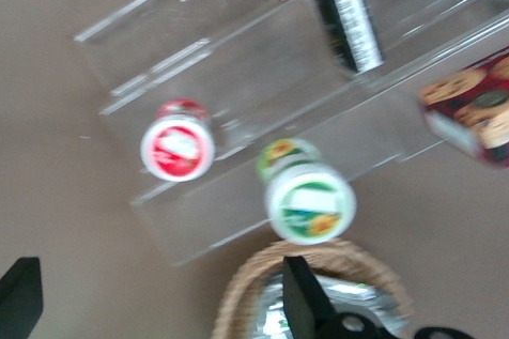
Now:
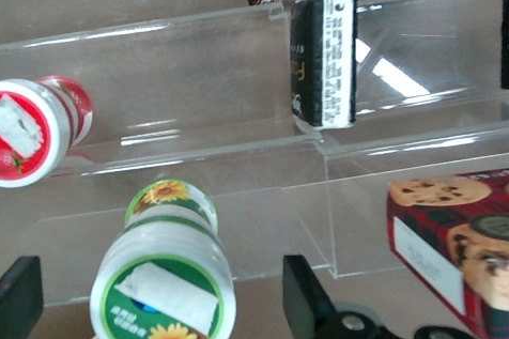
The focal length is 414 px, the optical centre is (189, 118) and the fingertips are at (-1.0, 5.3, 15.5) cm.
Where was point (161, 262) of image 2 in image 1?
[302, 186]
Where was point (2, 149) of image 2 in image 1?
[179, 159]
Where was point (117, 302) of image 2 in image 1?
[285, 214]
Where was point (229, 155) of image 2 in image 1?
[307, 112]
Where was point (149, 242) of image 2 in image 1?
[290, 179]
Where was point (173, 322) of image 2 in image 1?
[319, 214]
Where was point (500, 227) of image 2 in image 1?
[488, 99]
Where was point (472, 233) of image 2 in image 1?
[471, 109]
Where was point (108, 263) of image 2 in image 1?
[273, 198]
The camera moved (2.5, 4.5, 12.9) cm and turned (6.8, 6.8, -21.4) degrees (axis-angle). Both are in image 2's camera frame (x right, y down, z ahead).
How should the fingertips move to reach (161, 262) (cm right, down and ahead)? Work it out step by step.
Same point in image 1: (302, 186)
Lens distortion: small
With the camera's turn undone = (302, 186) rotated by (-6.8, -6.8, 21.4) degrees = (213, 263)
Disparity in x = 213 − 161 = 52 px
Pixels from centre = 213 − 189 = 24 px
Depth = (focal length × move right − pixels from centre × move ahead) ÷ disparity = (414 × 2.5 − 24 × 12.9) ÷ 52 = (1035 − 309.6) ÷ 52 = 725.4 ÷ 52 = 13.9 cm
Right of the camera = (x − centre x) × depth ÷ focal length = (161 − 189) × 13.9 ÷ 414 = -0.9 cm
Down from the camera = (y − centre y) × depth ÷ focal length = (262 − 118) × 13.9 ÷ 414 = 4.8 cm
Offset = (right, down, depth) − fingertips = (-0.9, 4.8, 13.9) − (-1.0, 5.3, 15.5) = (0.1, -0.5, -1.6) cm
Would closing now pinch that exact spot? yes
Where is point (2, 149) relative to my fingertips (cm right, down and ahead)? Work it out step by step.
Same point in image 1: (179, 159)
Lens distortion: small
With the camera's turn undone = (179, 159) rotated by (-6.8, -6.8, 21.4) degrees = (106, 193)
Disparity in x = 106 − 2 = 104 px
Pixels from centre = 106 − 189 = -83 px
Depth = (focal length × move right − pixels from centre × move ahead) ÷ disparity = (414 × 2.5 − (-83) × 12.9) ÷ 104 = (1035 − (-1070.7)) ÷ 104 = 2105.7 ÷ 104 = 20.2 cm
Right of the camera = (x − centre x) × depth ÷ focal length = (2 − 189) × 20.2 ÷ 414 = -9.1 cm
Down from the camera = (y − centre y) × depth ÷ focal length = (149 − 118) × 20.2 ÷ 414 = 1.5 cm
Offset = (right, down, depth) − fingertips = (-9.1, 1.5, 20.2) − (-1.0, 5.3, 15.5) = (-8.1, -3.8, 4.7) cm
Would closing now pinch that exact spot? no
